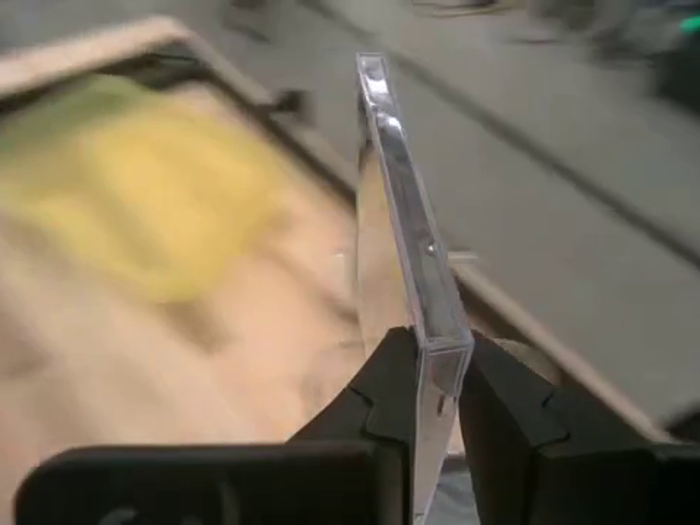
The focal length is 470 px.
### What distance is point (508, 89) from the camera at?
225 centimetres.

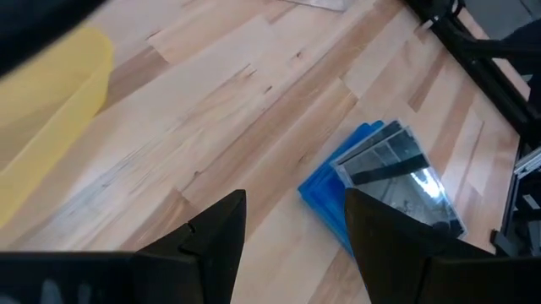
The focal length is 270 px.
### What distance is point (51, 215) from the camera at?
20 centimetres.

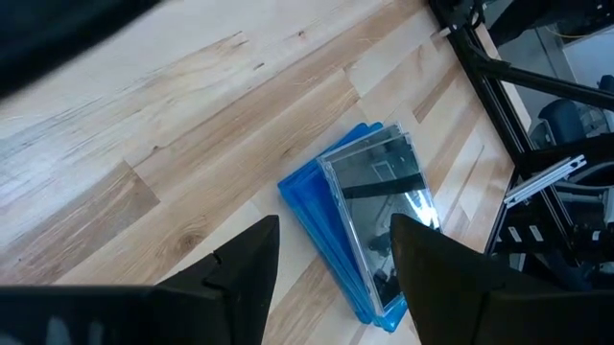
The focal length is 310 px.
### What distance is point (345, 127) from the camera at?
37 centimetres.

